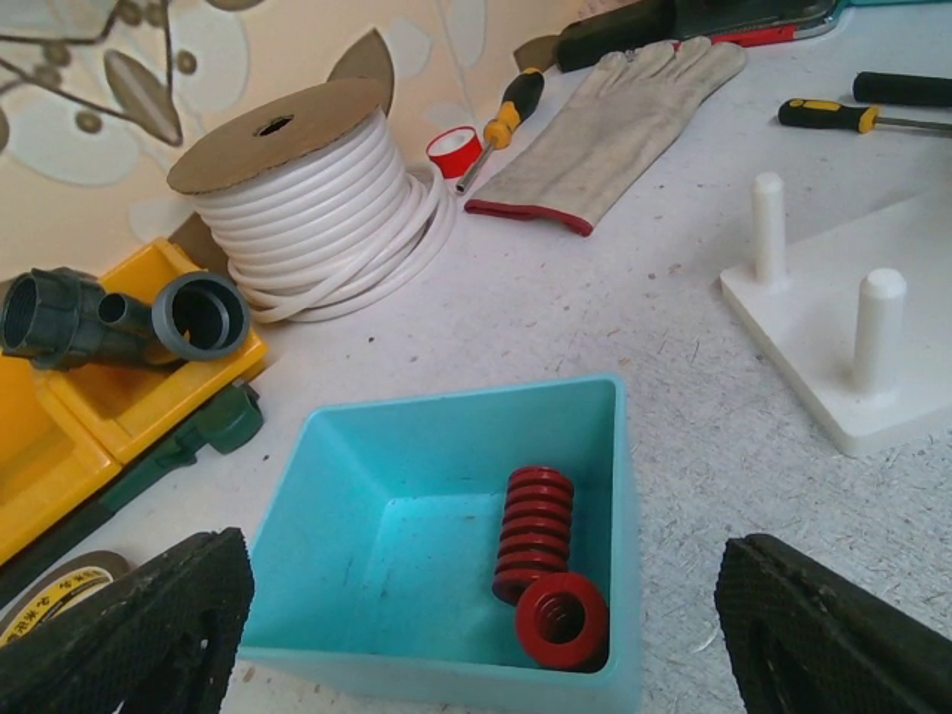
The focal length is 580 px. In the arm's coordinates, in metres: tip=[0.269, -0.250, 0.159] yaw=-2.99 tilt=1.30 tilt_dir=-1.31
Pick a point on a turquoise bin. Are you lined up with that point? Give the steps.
Turquoise bin: pixel (432, 461)
Going straight down, the gripper lands: below the picture
Error right in the picture ≈ -0.073 m
Error up in the picture ≈ 0.123 m
Picture right, in the arm's axes = (cos(yaw), sin(yaw)) = (cos(-2.99), sin(-2.99)) = (-0.989, -0.151)
Picture up, in the arm's axes = (-sin(yaw), cos(yaw)) = (0.151, -0.989)
Move = error right × picture right + error up × picture up = -0.073 × (-0.989, -0.151) + 0.123 × (0.151, -0.989) = (0.091, -0.111) m
Goal = tip + move = (0.269, -0.250) + (0.091, -0.111) = (0.360, -0.361) m
Distance to move = √(0.091² + (-0.111)²) = 0.144 m
Lined up (within 0.02 m)? 0.144 ≥ 0.02, so no
